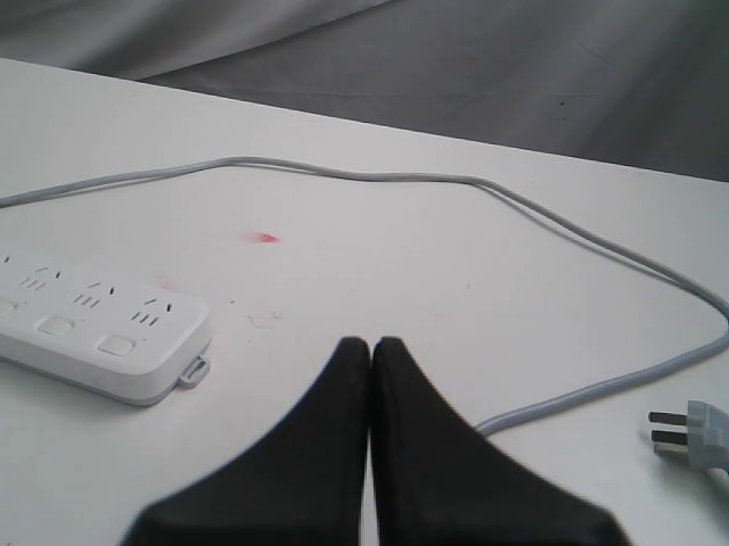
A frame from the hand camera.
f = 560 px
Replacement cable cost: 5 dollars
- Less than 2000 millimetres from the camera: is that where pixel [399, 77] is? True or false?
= true
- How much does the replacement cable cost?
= The replacement cable costs 5 dollars.
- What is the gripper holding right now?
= The gripper doesn't appear to be holding anything.
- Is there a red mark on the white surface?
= Yes, there is.
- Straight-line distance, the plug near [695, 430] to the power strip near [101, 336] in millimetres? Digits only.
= 330
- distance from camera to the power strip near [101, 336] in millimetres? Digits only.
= 327
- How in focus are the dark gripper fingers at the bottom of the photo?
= They are blurry.
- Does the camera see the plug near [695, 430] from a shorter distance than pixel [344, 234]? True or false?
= true
